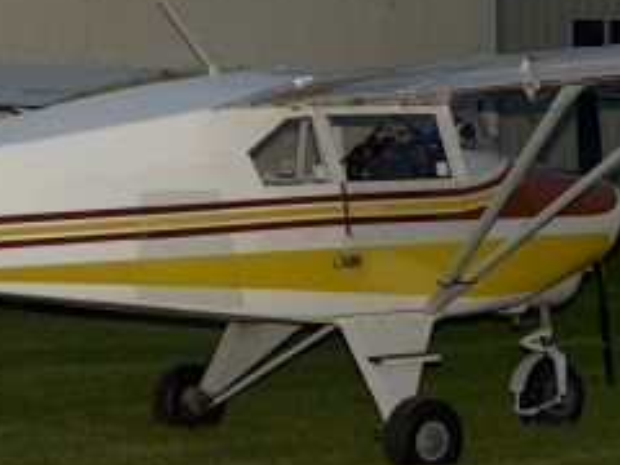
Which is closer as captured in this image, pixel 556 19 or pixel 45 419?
pixel 45 419

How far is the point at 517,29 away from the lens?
35.2 meters

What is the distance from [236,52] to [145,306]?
10595 millimetres

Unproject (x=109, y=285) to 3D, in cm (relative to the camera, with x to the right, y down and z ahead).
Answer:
(-108, 29, 1480)

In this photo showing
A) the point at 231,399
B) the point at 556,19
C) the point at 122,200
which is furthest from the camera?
the point at 556,19

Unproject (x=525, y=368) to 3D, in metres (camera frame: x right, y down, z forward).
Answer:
(1.31, 0.82, 16.66)

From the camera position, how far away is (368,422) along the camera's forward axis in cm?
1702

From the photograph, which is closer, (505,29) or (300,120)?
(300,120)

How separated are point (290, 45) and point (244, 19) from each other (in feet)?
1.87

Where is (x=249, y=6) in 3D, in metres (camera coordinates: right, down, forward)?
(-0.56, -2.10, 25.46)

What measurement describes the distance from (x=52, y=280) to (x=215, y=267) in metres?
0.97

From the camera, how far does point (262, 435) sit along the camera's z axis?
1652cm

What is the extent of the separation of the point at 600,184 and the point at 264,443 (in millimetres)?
2610

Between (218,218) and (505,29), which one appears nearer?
(218,218)

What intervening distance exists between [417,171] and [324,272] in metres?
0.85

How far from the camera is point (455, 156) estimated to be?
15883 mm

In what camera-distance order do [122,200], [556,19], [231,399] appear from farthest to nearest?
[556,19], [231,399], [122,200]

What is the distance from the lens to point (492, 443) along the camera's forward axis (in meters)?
16.2

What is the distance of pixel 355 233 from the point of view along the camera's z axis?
1546 cm

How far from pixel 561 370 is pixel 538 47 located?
1831 cm

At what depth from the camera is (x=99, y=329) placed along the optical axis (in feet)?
72.4

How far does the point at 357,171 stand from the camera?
15595 mm

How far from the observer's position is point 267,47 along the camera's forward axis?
1006 inches
